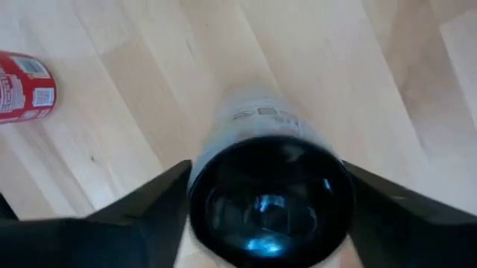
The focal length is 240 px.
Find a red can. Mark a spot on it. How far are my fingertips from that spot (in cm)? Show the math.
Where the fingertips would meet: at (262, 176), depth ≈ 10.9 cm
Red can: at (27, 82), depth ≈ 20.5 cm
Forward = object depth - fingertip depth = 20.5 - 10.9 = 9.6 cm
Right of the fingertips ≈ -19.0 cm
Down from the fingertips ≈ -6.3 cm
Distance = √(forward² + right² + down²) = √(9.6² + (-19.0)² + (-6.3)²) = 22.2 cm
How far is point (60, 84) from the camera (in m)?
0.242
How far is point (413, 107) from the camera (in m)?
0.219
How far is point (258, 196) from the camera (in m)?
0.080
